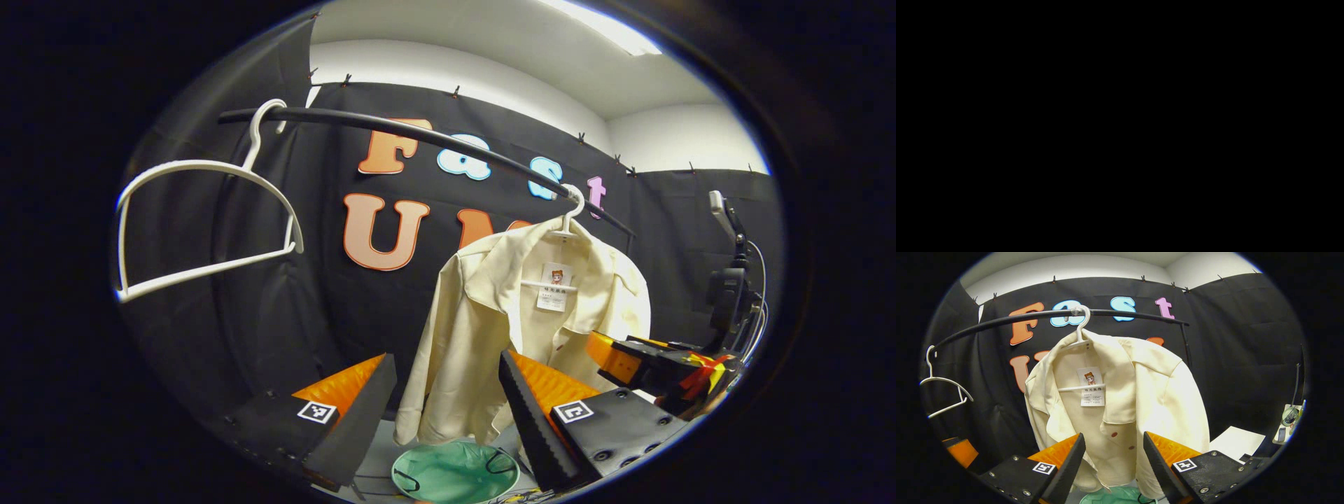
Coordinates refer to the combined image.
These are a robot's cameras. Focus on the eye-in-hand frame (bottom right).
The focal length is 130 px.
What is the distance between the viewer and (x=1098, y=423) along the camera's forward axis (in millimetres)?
279

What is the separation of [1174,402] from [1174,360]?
82 mm

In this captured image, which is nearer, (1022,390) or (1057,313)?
(1057,313)

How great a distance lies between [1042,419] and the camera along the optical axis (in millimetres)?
257

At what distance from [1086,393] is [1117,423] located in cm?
9.7

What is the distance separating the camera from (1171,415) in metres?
0.196

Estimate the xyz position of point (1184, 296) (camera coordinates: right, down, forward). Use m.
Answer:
(0.782, -1.062, 1.089)

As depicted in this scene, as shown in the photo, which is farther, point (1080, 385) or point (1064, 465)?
point (1080, 385)

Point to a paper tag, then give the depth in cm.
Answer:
(1092, 386), 27.3 cm

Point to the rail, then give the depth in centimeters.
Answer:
(1020, 319), 18.6 centimeters

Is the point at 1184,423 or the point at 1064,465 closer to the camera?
the point at 1064,465

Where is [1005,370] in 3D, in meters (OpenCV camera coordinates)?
(-0.744, -0.054, 0.609)

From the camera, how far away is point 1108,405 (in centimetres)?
23.7

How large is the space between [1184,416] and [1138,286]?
1184 mm

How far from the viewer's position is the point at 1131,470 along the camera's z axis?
1.064 feet

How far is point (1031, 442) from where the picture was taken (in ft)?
2.290

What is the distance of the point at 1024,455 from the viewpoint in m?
0.635

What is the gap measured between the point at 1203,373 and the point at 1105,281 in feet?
4.354

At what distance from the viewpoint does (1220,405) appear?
104.3 cm
